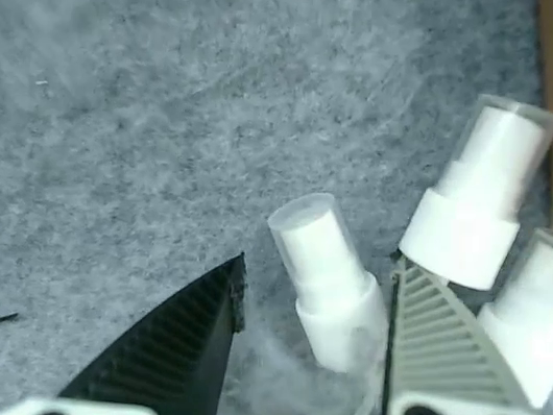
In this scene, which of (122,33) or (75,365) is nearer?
(122,33)

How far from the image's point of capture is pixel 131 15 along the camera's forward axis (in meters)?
0.114

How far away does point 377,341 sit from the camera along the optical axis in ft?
0.373

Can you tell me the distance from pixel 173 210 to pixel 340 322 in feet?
0.175

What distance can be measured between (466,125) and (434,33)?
0.023 meters

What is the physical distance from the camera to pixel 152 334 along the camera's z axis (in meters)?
0.100

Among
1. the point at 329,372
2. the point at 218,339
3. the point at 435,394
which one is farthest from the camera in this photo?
the point at 329,372

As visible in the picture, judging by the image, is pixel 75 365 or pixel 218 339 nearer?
pixel 218 339

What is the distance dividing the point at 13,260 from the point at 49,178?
29 mm

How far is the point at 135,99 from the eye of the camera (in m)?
0.120

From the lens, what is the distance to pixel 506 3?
4.29 inches

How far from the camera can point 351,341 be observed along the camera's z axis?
11.5 centimetres

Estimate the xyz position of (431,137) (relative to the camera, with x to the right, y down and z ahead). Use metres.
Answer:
(0.039, -0.018, 0.119)

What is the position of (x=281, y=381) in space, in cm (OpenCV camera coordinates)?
(0.1, 5.3, 14.3)

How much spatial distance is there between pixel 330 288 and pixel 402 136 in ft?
0.138

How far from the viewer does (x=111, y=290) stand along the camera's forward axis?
13.7 cm

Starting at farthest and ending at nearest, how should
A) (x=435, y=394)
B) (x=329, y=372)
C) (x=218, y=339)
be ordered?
(x=329, y=372) > (x=218, y=339) > (x=435, y=394)

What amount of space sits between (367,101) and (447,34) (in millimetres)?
23

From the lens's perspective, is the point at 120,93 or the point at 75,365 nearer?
the point at 120,93

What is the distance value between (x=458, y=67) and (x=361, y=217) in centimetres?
4.3

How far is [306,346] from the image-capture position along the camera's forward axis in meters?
0.140

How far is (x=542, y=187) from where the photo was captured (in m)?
0.121

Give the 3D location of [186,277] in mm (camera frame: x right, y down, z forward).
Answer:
(-26, 20, 135)
